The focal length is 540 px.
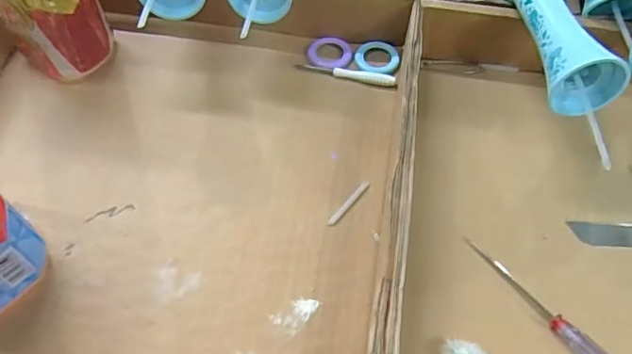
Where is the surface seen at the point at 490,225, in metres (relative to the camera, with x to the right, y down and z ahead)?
(0.122, 0.034, 0.375)

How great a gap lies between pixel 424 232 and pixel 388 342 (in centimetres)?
10.8

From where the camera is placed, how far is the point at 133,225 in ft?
1.237

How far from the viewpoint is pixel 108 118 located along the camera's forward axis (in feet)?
1.409

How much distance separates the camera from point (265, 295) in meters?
0.350

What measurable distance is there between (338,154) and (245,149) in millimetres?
72

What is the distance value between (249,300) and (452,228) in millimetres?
148

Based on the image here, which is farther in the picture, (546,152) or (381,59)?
(381,59)

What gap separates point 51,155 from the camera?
404 millimetres

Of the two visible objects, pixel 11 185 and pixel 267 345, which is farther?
pixel 11 185

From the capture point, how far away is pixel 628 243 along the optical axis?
0.370 metres

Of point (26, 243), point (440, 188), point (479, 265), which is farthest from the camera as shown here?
point (440, 188)

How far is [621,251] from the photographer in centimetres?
36.8

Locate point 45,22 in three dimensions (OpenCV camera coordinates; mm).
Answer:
(-199, -114, 394)

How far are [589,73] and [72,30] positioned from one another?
1.236 feet

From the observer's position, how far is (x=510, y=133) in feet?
1.372

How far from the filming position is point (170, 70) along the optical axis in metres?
0.456

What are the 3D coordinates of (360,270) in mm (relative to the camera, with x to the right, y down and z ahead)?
(30, 63, 360)

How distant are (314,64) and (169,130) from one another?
134mm

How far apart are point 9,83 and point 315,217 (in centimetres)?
28.4

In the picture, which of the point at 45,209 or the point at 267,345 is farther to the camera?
the point at 45,209

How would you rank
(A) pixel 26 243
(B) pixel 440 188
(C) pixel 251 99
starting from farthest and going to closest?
(C) pixel 251 99, (B) pixel 440 188, (A) pixel 26 243

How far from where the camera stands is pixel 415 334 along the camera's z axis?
1.100 ft
